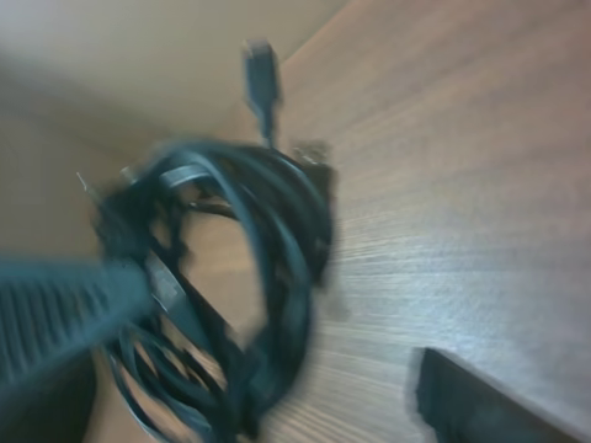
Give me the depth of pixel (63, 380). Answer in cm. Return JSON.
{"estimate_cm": 7.1}

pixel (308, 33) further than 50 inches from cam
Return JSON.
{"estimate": false}

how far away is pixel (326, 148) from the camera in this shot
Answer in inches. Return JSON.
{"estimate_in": 18.2}

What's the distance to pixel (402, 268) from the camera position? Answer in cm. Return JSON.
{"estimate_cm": 30.2}

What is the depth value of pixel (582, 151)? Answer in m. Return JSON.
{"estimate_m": 0.228}

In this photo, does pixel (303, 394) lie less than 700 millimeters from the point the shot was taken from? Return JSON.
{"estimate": true}

